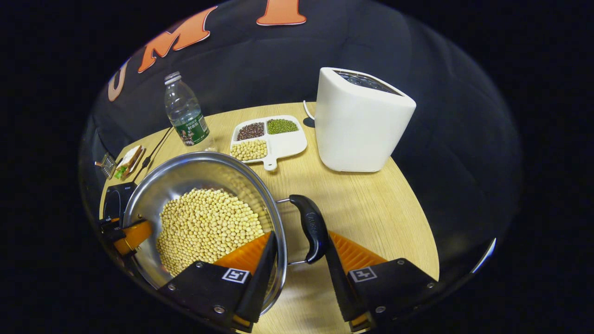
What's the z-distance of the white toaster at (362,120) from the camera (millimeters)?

It's roughly 157 mm from the lens.

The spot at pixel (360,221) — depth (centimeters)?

I'd say 18.0 cm.

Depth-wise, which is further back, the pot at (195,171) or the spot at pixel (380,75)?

I think the spot at pixel (380,75).

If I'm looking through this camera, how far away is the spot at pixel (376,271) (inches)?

I'd say 2.3 in.

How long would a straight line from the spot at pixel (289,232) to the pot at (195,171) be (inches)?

~6.4 in

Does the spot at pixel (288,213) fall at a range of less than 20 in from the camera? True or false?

true

